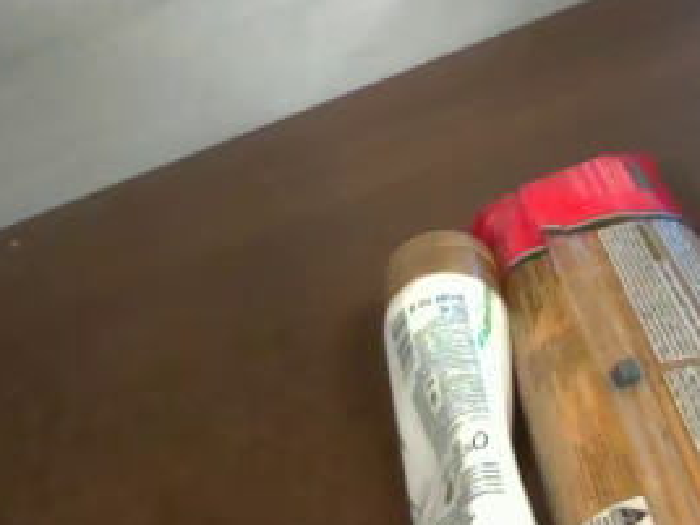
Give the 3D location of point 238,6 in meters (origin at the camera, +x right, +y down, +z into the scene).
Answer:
(-0.078, -0.180, 0.586)

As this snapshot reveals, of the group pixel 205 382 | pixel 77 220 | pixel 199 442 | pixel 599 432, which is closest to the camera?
pixel 599 432

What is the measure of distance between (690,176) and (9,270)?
472 millimetres

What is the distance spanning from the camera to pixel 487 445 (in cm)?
26.3

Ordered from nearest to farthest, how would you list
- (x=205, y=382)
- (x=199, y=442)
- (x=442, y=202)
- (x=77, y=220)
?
(x=199, y=442)
(x=205, y=382)
(x=442, y=202)
(x=77, y=220)

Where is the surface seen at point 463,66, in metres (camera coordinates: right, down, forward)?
(0.079, -0.136, 0.580)

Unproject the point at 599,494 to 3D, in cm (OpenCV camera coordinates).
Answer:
(7.0, 6.5, 24.5)

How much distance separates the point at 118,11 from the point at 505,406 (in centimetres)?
43.6

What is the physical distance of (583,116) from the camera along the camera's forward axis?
467 mm

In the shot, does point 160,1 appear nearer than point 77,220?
Yes

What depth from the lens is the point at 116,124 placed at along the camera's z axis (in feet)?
2.096

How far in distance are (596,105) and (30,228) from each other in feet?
1.462

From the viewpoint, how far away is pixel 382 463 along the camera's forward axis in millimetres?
331

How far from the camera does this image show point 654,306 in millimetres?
285

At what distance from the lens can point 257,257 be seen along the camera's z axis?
491 mm

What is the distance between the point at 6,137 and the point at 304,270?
1.044ft

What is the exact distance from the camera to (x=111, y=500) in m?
0.379

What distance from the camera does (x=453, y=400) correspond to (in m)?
0.277

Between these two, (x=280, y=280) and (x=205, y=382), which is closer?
(x=205, y=382)

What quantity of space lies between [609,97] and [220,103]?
0.291 m

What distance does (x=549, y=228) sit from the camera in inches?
13.22

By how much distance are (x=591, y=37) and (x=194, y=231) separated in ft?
0.935

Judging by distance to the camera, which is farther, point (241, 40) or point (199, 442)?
point (241, 40)
